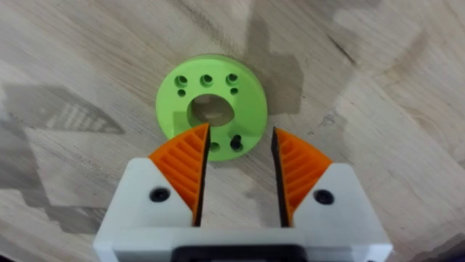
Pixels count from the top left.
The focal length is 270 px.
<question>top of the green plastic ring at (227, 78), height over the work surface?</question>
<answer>21 mm</answer>
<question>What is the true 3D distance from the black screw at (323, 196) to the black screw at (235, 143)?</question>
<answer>128 mm</answer>
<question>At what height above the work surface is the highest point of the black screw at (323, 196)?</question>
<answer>136 mm</answer>
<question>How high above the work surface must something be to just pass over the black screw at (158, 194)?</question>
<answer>138 mm</answer>
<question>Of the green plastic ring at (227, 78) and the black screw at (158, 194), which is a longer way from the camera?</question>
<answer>The green plastic ring</answer>
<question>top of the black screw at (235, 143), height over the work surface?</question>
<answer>21 mm</answer>
